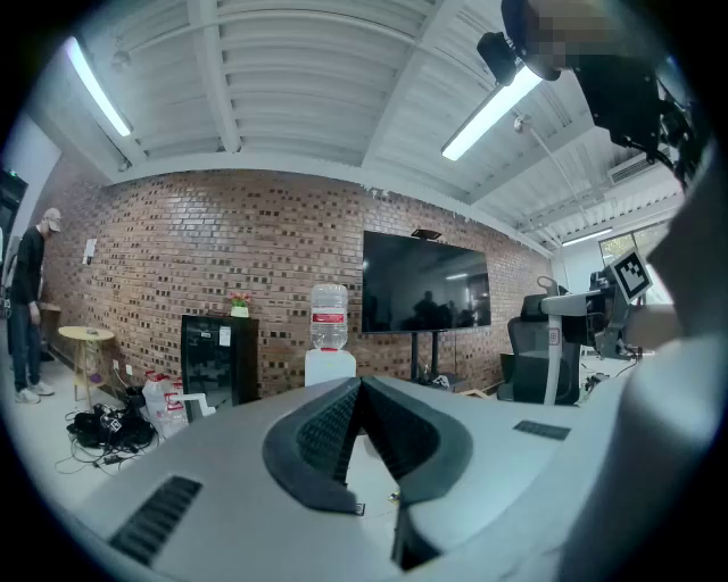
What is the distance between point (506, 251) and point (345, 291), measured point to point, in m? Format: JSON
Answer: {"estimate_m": 3.09}
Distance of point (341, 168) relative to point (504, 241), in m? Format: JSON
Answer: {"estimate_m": 2.99}
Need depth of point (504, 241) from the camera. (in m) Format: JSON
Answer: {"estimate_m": 2.59}
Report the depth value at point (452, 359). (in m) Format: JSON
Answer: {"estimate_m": 1.81}
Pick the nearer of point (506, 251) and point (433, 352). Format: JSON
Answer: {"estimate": "point (433, 352)"}
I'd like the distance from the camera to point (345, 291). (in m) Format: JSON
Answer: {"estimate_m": 1.20}
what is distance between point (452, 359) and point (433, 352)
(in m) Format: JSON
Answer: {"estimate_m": 0.61}
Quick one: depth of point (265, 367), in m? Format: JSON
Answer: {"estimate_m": 1.24}
